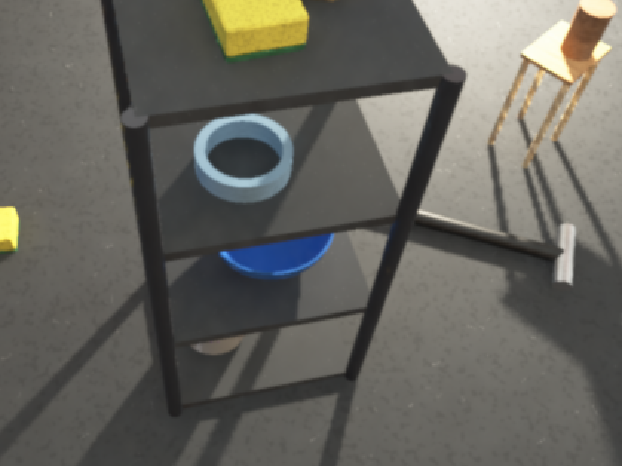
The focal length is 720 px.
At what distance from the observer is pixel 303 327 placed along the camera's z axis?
1.012 m

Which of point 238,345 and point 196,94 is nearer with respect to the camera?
point 196,94

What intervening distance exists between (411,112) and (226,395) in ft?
2.067

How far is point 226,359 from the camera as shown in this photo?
971 mm

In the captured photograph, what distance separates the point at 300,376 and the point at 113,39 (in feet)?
1.670

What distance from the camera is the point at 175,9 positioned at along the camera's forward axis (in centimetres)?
57.2

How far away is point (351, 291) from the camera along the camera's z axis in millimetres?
847

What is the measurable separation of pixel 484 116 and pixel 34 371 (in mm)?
866

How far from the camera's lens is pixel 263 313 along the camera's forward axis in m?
0.818

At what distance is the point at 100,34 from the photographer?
4.424 ft

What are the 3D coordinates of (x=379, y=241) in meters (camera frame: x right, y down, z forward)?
(0.105, 0.013, 1.129)

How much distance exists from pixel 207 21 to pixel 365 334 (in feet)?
1.478

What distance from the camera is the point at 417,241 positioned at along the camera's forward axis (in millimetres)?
1136

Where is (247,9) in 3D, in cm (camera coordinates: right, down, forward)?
(-4.7, -16.5, 53.0)

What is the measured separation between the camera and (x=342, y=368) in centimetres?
98.1
